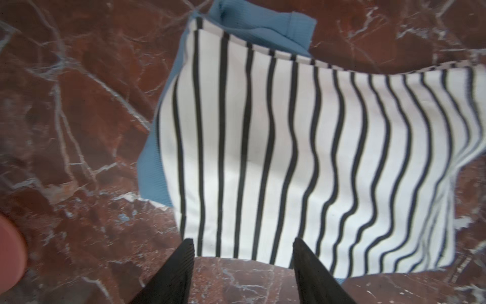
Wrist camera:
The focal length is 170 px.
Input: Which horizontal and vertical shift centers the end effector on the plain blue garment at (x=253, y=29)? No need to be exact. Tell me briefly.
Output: Move 1 cm to the right and 11 cm up.
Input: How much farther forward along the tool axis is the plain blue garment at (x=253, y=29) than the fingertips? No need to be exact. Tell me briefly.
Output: 11 cm or so.
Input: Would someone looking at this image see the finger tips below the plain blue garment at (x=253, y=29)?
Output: Yes.
